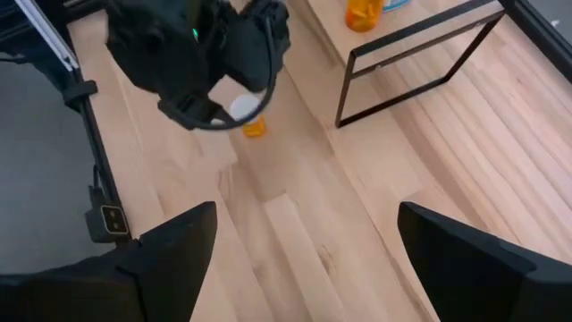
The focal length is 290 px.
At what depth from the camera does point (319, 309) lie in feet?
1.290

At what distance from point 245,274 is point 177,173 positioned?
0.188m

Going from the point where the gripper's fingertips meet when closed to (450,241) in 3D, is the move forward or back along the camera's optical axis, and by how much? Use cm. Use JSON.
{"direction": "back", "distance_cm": 3.1}

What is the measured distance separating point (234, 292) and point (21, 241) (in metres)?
0.430

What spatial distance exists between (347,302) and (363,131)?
0.252m

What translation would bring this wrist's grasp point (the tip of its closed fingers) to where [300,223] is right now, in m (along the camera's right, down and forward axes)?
(0.014, 0.069, 0.318)

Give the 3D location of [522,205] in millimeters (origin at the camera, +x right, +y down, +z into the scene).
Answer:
(341, 60, 412)

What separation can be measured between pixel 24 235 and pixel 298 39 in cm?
61.1

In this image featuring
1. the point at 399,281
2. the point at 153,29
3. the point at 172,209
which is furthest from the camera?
the point at 172,209

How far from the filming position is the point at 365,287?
0.397 metres

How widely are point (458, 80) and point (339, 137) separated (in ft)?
0.724

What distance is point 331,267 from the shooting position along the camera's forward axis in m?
0.407

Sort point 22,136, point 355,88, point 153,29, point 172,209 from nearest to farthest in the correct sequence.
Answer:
point 153,29 < point 172,209 < point 355,88 < point 22,136

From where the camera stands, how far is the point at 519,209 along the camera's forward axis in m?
0.411

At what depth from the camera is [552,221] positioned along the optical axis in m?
0.404

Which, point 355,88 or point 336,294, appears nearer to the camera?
point 336,294

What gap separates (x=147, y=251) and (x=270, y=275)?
0.370m

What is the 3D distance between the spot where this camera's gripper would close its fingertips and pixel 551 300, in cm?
6.9

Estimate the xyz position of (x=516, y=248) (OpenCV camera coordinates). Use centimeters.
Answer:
(5.6, 2.1, 7.0)

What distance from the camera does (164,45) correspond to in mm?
195

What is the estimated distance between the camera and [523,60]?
18.72 inches

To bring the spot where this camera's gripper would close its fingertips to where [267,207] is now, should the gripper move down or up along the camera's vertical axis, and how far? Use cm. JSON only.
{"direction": "down", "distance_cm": 4.9}

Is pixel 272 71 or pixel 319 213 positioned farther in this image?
pixel 319 213

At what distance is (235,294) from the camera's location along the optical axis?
406mm

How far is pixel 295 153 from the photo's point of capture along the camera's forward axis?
458mm

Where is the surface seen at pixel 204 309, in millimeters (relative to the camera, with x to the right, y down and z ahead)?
(-111, 203, 404)

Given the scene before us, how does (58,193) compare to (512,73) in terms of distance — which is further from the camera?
(58,193)
